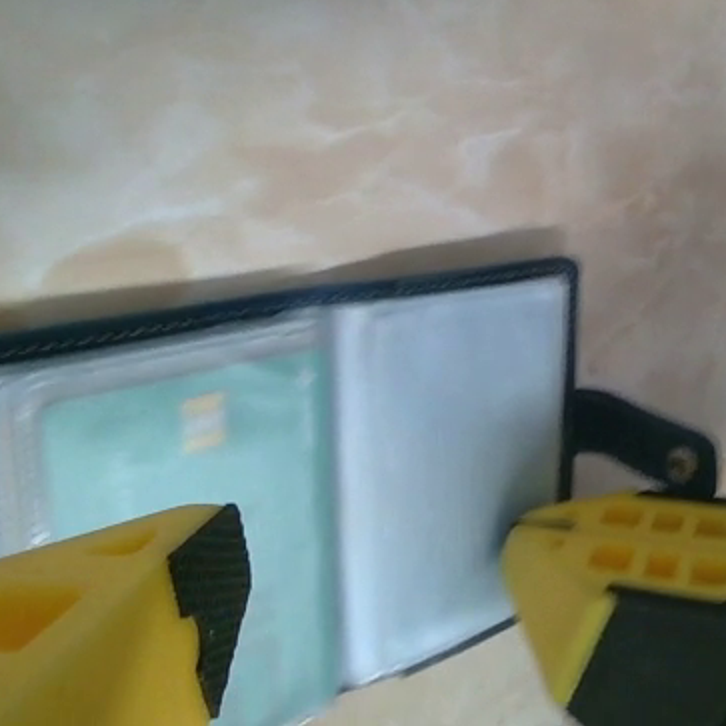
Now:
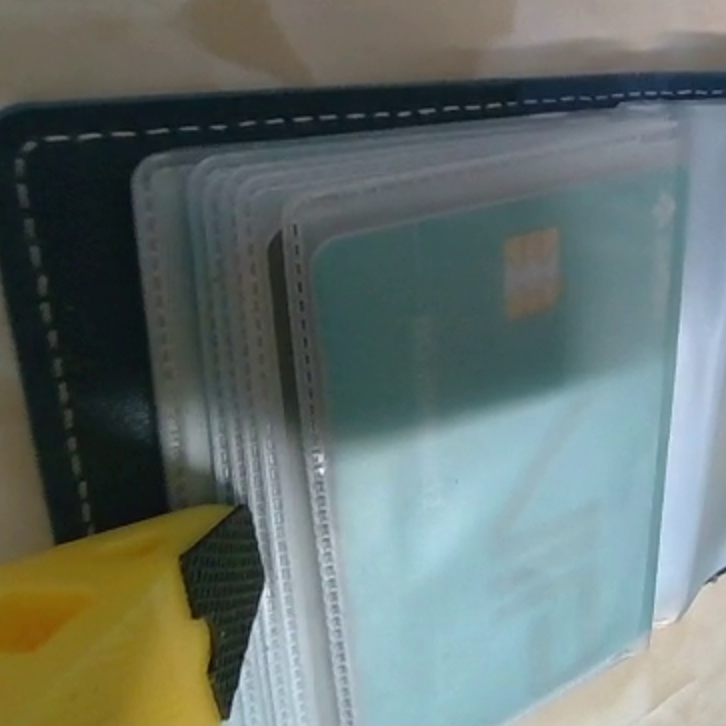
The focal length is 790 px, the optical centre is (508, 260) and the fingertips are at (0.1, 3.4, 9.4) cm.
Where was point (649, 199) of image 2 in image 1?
[293, 372]
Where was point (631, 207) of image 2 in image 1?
[279, 377]
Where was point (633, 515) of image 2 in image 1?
[302, 596]
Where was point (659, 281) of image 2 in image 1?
[306, 425]
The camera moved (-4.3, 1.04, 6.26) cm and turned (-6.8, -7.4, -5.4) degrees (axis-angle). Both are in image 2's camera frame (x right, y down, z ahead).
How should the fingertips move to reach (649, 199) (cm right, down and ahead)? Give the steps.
In image 1: (293, 372)
Lens distortion: small
Without the rotation = (293, 372) rotated by (6.8, 7.4, 5.4) degrees = (396, 261)
Shift in x = 396 - 649 = -253 px
Pixels from centre = 396 - 508 = -112 px
Depth = (focal length × move right - pixels from centre × move ahead) / shift = (790 × (-4.3) - (-112) × 6.26) / (-253) = (-3397 - (-701.12)) / (-253) = -2695.88 / (-253) = 10.7 cm
Right of the camera = (x - centre x) × depth / focal length = (649 - 508) × 10.7 / 790 = 1.9 cm
Down from the camera = (y - centre y) × depth / focal length = (199 - 260) × 10.7 / 790 = -0.8 cm
From the fingertips = (right, down, depth) - fingertips = (1.9, -0.8, 10.7) - (0.1, 3.4, 9.4) = (1.8, -4.2, 1.3) cm
Between the fingers? no
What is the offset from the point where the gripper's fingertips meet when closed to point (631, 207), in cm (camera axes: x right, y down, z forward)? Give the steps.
In image 1: (279, 377)
Lens distortion: small
Without the rotation = (279, 377) rotated by (6.8, 7.4, 5.4) degrees = (382, 264)
Shift in x = 382 - 631 = -249 px
Pixels from centre = 382 - 508 = -126 px
Depth = (focal length × move right - pixels from centre × move ahead) / shift = (790 × (-4.3) - (-126) × 6.26) / (-249) = (-3397 - (-788.76)) / (-249) = -2608.24 / (-249) = 10.5 cm
Right of the camera = (x - centre x) × depth / focal length = (631 - 508) × 10.5 / 790 = 1.6 cm
Down from the camera = (y - centre y) × depth / focal length = (207 - 260) × 10.5 / 790 = -0.7 cm
From the fingertips = (right, down, depth) - fingertips = (1.6, -0.7, 10.5) - (0.1, 3.4, 9.4) = (1.5, -4.1, 1.1) cm
Between the fingers? no
